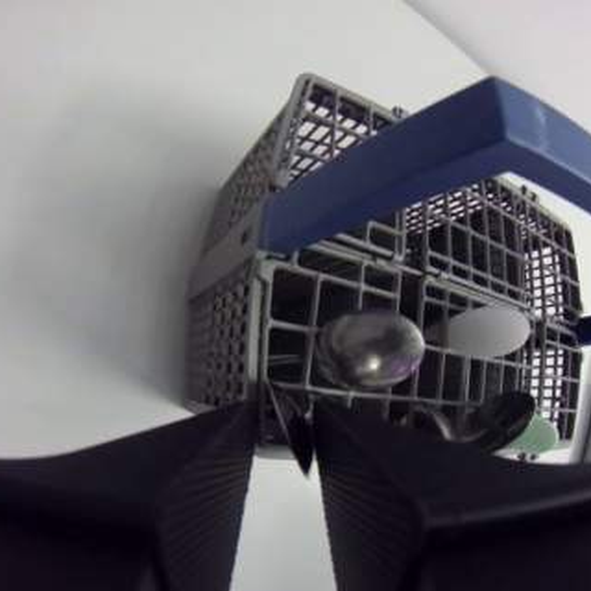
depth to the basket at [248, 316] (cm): 13
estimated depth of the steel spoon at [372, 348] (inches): 5
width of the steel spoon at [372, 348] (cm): 3
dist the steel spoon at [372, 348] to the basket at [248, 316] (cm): 4
